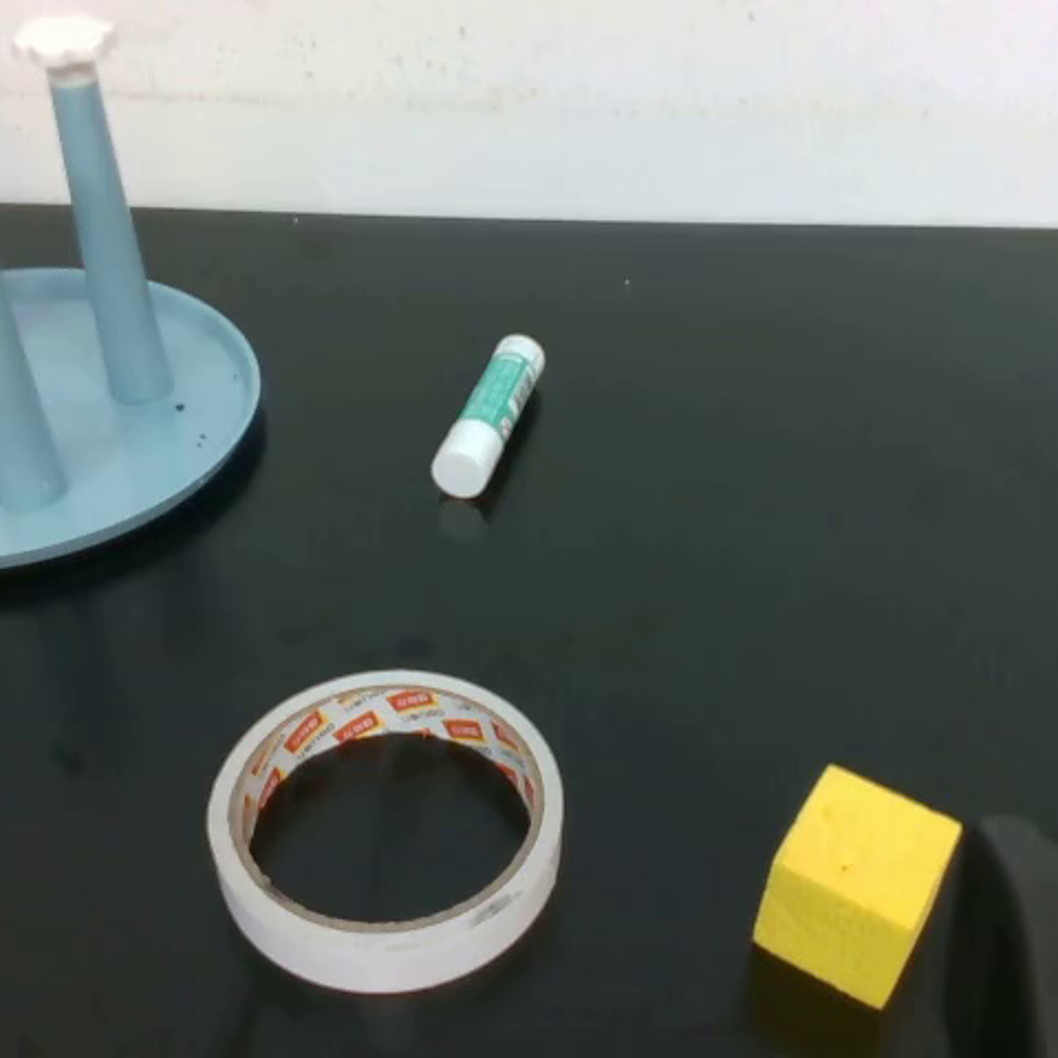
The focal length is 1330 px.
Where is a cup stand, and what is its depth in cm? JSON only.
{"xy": [25, 474], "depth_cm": 46.4}
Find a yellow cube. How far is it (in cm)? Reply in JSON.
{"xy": [854, 887], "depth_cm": 31.0}
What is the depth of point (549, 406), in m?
0.516
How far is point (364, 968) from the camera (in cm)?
32.0
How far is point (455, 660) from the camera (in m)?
0.412
